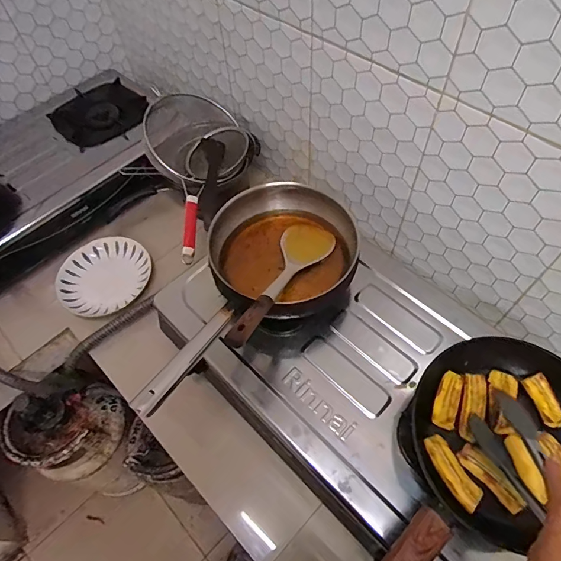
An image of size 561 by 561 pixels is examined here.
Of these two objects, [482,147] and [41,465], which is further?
[41,465]

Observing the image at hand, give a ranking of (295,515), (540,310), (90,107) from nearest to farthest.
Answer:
1. (540,310)
2. (295,515)
3. (90,107)

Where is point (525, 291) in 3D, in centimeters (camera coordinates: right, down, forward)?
(42.1, 1.9, 69.3)

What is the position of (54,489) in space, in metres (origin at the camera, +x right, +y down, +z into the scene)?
(-0.785, 0.725, 1.404)

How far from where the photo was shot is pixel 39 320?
1002 mm

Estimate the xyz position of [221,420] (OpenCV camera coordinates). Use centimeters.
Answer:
(-12.6, 29.6, 85.4)

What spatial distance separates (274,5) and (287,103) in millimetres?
181

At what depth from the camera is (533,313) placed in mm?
712

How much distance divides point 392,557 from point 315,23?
0.770 m

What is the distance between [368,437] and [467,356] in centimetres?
19.1

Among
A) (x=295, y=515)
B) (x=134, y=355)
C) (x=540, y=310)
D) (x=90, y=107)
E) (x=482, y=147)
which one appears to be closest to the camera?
(x=482, y=147)

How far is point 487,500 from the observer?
0.534 m

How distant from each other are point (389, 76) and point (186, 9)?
55.0 cm

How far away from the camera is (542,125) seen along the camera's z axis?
502 mm

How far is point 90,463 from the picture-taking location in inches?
40.94

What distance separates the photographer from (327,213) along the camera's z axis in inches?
28.34

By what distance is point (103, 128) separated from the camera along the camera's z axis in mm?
1107

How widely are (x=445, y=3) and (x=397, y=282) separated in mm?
539

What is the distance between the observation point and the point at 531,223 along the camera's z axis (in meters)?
0.595

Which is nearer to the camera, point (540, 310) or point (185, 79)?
point (540, 310)

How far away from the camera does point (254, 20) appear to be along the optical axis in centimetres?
77.5

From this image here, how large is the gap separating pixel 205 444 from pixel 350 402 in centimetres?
38.0

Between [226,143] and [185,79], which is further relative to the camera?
[185,79]
